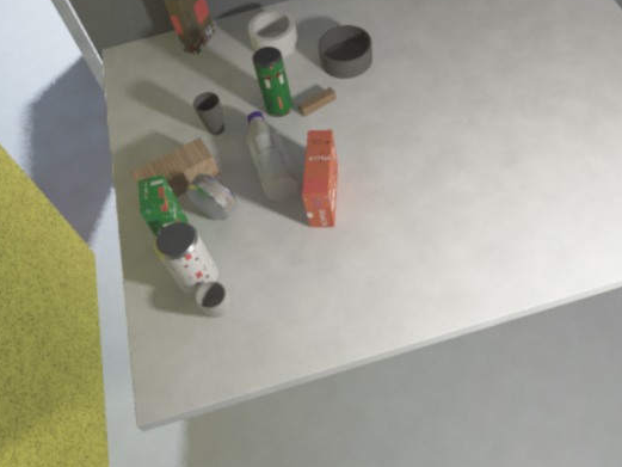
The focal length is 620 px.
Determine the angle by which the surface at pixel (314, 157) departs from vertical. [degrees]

Around 90 degrees.

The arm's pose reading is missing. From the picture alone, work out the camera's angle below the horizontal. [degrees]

Around 57 degrees.

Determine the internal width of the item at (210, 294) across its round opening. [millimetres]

Around 43 mm.

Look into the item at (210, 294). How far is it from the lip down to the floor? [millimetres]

Around 40 mm.

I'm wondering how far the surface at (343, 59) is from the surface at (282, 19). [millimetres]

Around 163 mm.

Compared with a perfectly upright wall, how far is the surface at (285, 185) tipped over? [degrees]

Around 0 degrees.

